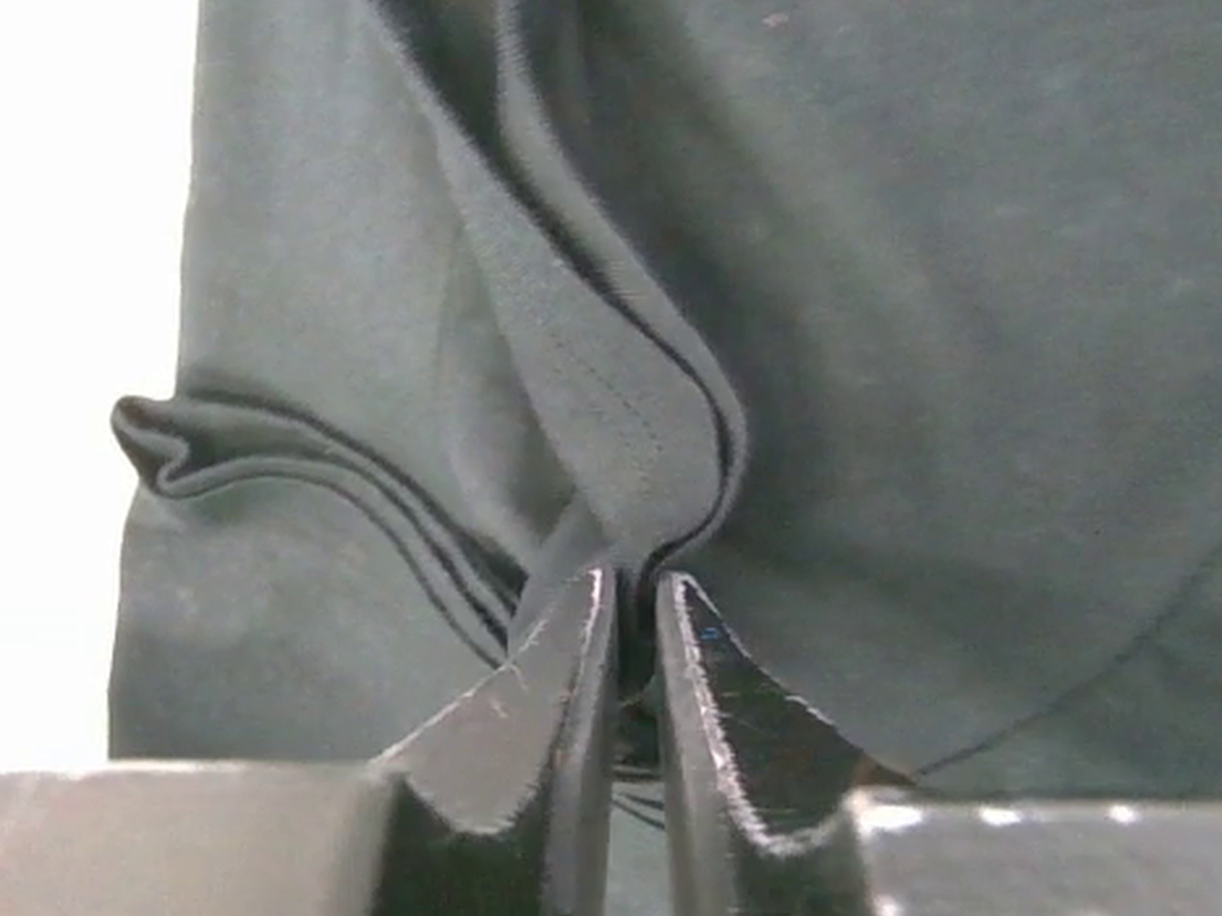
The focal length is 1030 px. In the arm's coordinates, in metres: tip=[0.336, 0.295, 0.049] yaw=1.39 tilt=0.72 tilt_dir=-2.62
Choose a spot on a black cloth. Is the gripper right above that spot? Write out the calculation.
Black cloth: pixel (917, 234)
Spot straight below the gripper: (638, 592)
Gap right in the picture ~ 0.031 m
Gap up in the picture ~ 0.050 m
Picture right, in the arm's axes = (cos(yaw), sin(yaw)) = (cos(1.39), sin(1.39)) = (0.180, 0.984)
Picture up, in the arm's axes = (-sin(yaw), cos(yaw)) = (-0.984, 0.180)
Move = gap right * picture right + gap up * picture up = 0.031 * (0.180, 0.984) + 0.050 * (-0.984, 0.180) = (-0.044, 0.040) m
New position = tip + move = (0.336, 0.295) + (-0.044, 0.040) = (0.292, 0.335) m
Distance to move = sqrt((-0.044)**2 + 0.040**2) = 0.059 m
Lined up (within 0.02 m)? 0.059 >= 0.02, so no
